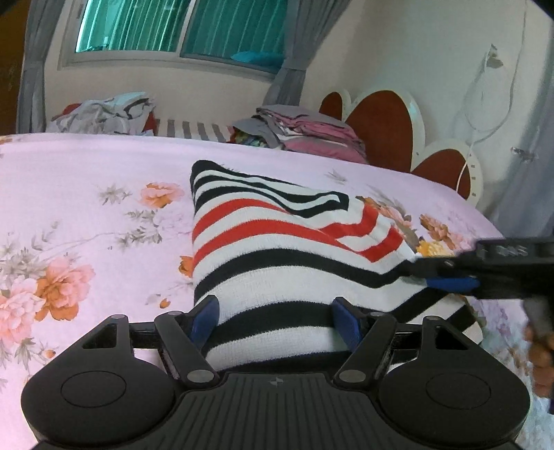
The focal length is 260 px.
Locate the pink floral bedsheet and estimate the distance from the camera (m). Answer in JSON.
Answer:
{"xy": [86, 193], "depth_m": 0.248}

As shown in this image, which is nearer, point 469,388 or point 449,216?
point 469,388

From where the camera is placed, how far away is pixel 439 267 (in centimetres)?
18.0

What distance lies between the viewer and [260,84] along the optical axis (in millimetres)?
1607

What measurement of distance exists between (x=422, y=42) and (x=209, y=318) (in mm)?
1715

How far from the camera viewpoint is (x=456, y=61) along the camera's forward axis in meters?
0.831

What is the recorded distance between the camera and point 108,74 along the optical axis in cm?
113.9

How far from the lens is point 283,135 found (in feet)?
3.318

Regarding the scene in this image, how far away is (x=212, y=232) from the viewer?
0.642ft

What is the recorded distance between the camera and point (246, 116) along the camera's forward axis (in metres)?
1.699

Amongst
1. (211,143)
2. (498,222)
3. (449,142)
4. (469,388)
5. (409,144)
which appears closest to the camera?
(469,388)

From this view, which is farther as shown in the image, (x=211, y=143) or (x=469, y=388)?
(x=211, y=143)

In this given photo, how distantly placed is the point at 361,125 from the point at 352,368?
1600 millimetres

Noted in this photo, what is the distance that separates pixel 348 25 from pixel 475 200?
163.4 cm

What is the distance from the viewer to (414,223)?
45.7cm

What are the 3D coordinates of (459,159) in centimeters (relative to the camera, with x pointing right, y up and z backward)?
(78.5, 35.6, -88.0)

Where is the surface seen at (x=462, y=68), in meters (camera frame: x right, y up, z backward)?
(0.914, 0.855, -0.813)

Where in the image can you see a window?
(180, 27)

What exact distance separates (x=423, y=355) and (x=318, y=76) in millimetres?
2076
